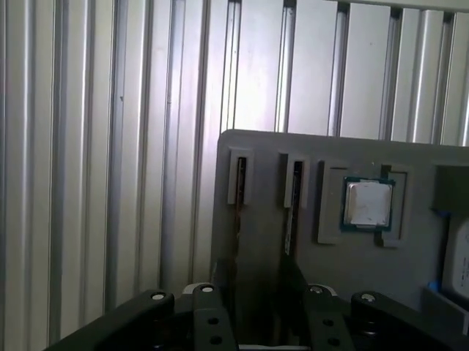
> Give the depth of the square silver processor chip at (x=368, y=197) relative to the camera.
7.7 inches
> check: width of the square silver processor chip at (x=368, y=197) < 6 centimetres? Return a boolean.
true
